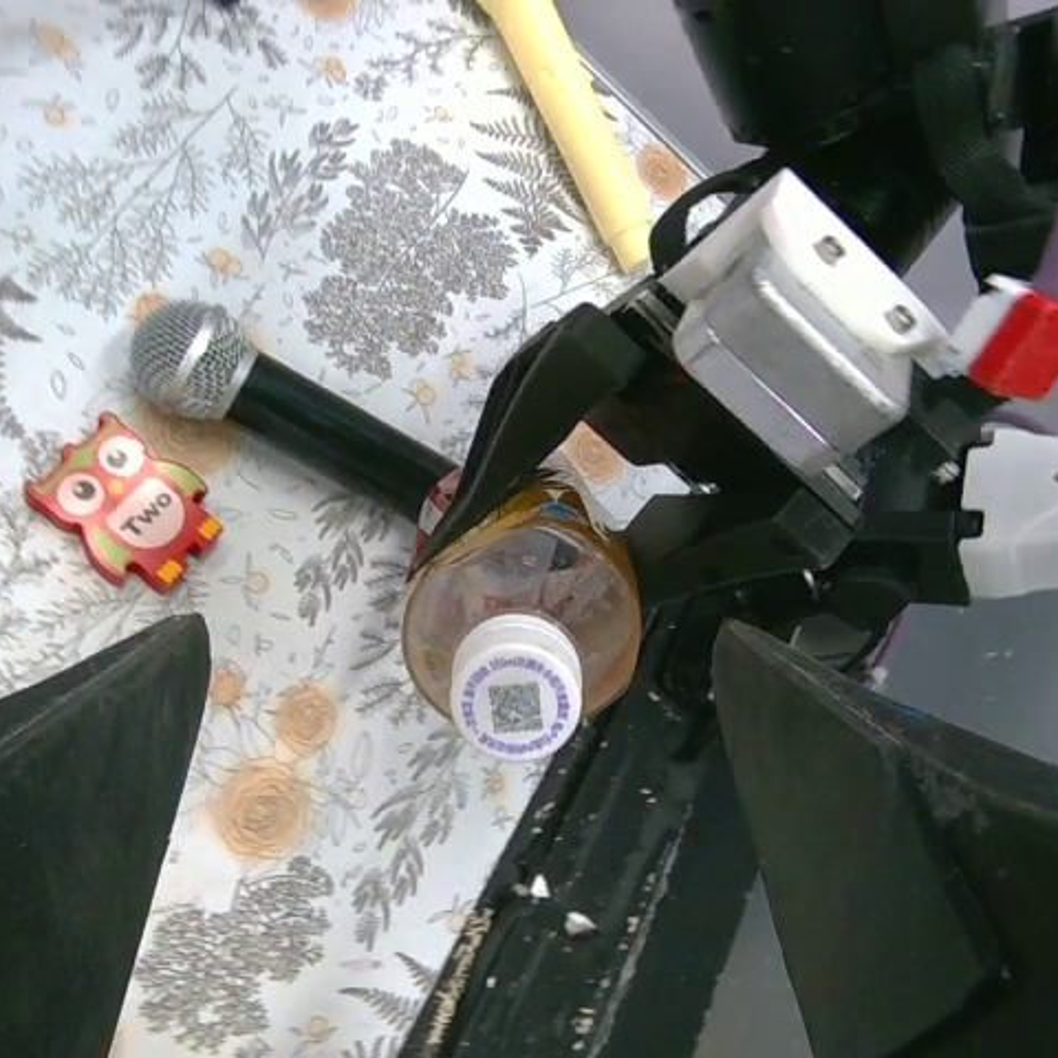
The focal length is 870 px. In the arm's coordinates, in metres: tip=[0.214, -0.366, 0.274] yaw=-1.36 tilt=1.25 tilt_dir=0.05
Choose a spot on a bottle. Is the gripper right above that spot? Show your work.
Bottle: pixel (523, 622)
Spot straight below the gripper: (201, 754)
Offset right in the image ≈ 0.034 m
Offset up in the image ≈ 0.015 m
Image right, in the arm's axes = (cos(yaw), sin(yaw)) = (cos(-1.36), sin(-1.36)) = (0.209, -0.978)
Image up, in the arm's axes = (-sin(yaw), cos(yaw)) = (0.978, 0.209)
Move = offset right × image right + offset up × image up = 0.034 × (0.209, -0.978) + 0.015 × (0.978, 0.209) = (0.022, -0.030) m
Goal = tip + move = (0.214, -0.366) + (0.022, -0.030) = (0.236, -0.396) m
Length of the move = √(0.022² + (-0.030)²) = 0.037 m
Lined up (within 0.02 m)? 0.037 ≥ 0.02, so no
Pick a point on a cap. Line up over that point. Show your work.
Cap: pixel (519, 682)
Spot straight below the gripper: (201, 754)
Offset right in the image ≈ 0.031 m
Offset up in the image ≈ 0.001 m
Image right, in the arm's axes = (cos(yaw), sin(yaw)) = (cos(-1.36), sin(-1.36)) = (0.209, -0.978)
Image up, in the arm's axes = (-sin(yaw), cos(yaw)) = (0.978, 0.209)
Move = offset right × image right + offset up × image up = 0.031 × (0.209, -0.978) + 0.001 × (0.978, 0.209) = (0.007, -0.030) m
Goal = tip + move = (0.214, -0.366) + (0.007, -0.030) = (0.221, -0.396) m
Length of the move = √(0.007² + (-0.030)²) = 0.031 m
Lined up before moving (within 0.02 m)? 0.031 ≥ 0.02, so no
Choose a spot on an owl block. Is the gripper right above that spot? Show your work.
Owl block: pixel (113, 494)
Spot straight below the gripper: (201, 754)
Offset right in the image ≈ -0.050 m
Offset up in the image ≈ 0.100 m
Image right, in the arm's axes = (cos(yaw), sin(yaw)) = (cos(-1.36), sin(-1.36)) = (0.209, -0.978)
Image up, in the arm's axes = (-sin(yaw), cos(yaw)) = (0.978, 0.209)
Move = offset right × image right + offset up × image up = -0.050 × (0.209, -0.978) + 0.100 × (0.978, 0.209) = (0.087, 0.070) m
Goal = tip + move = (0.214, -0.366) + (0.087, 0.070) = (0.301, -0.296) m
Length of the move = √(0.087² + 0.070²) = 0.112 m
Lined up (within 0.02 m)? 0.112 ≥ 0.02, so no
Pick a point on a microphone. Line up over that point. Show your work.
Microphone: pixel (195, 364)
Spot straight below the gripper: (201, 754)
Offset right in the image ≈ -0.028 m
Offset up in the image ≈ 0.149 m
Image right, in the arm's axes = (cos(yaw), sin(yaw)) = (cos(-1.36), sin(-1.36)) = (0.209, -0.978)
Image up, in the arm's axes = (-sin(yaw), cos(yaw)) = (0.978, 0.209)
Move = offset right × image right + offset up × image up = -0.028 × (0.209, -0.978) + 0.149 × (0.978, 0.209) = (0.140, 0.059) m
Goal = tip + move = (0.214, -0.366) + (0.140, 0.059) = (0.354, -0.307) m
Length of the move = √(0.140² + 0.059²) = 0.152 m
Lined up before moving (within 0.02 m)? 0.152 ≥ 0.02, so no
